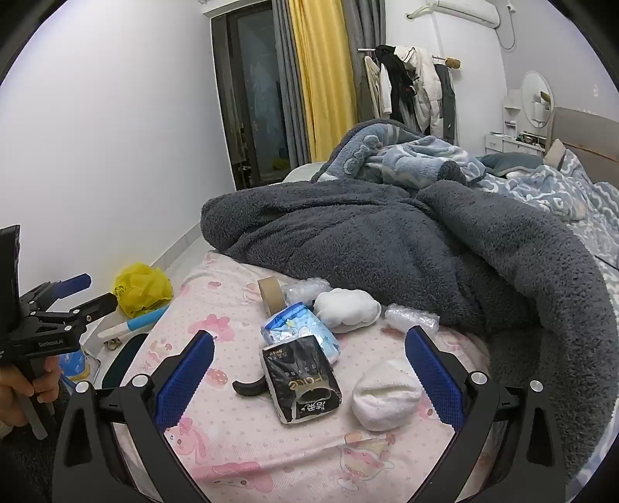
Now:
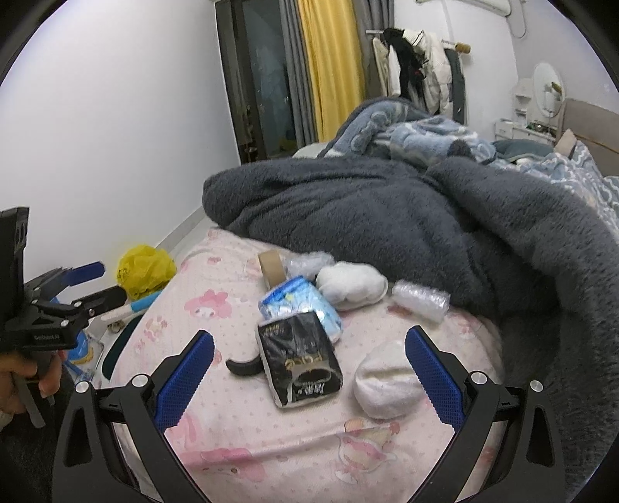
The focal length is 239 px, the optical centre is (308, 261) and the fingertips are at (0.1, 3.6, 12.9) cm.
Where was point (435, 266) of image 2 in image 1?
[425, 289]
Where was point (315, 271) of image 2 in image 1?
[313, 297]
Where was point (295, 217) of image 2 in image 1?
[292, 244]
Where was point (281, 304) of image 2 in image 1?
[283, 330]
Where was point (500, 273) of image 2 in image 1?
[486, 294]
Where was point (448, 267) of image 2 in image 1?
[438, 290]
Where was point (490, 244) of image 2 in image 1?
[477, 267]
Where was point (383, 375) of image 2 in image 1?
[378, 392]
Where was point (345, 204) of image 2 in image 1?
[339, 232]
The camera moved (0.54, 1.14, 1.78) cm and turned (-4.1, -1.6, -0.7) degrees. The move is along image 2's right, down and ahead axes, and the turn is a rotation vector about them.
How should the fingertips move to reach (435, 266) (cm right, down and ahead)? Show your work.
Same point in image 1: (425, 289)
Lens distortion: too large to triangulate
Depth: about 23.0 cm
Right of the camera: about 13.6 cm
Down from the camera: about 0.5 cm
Offset = (right, down, depth) - fingertips = (13.6, 0.5, 23.0) - (0.1, 3.6, 12.9) = (13.5, -3.1, 10.1) cm
Is that point where the fingertips would close? no
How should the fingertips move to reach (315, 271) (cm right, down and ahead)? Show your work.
Same point in image 1: (313, 297)
Lens distortion: small
Without the rotation = (313, 297) rotated by (4.1, 1.6, 0.7) degrees = (319, 280)
Shift in y = 280 - 271 = 9 px, too small to triangulate
Depth: about 27.4 cm
Right of the camera = (x - centre x) * depth / focal length = (315 - 308) * 27.4 / 239 = 0.8 cm
Down from the camera = (y - centre y) * depth / focal length = (271 - 261) * 27.4 / 239 = 1.1 cm
Offset = (right, down, depth) - fingertips = (0.8, 1.1, 27.4) - (0.1, 3.6, 12.9) = (0.7, -2.5, 14.5) cm
Is that point where the fingertips would close? no
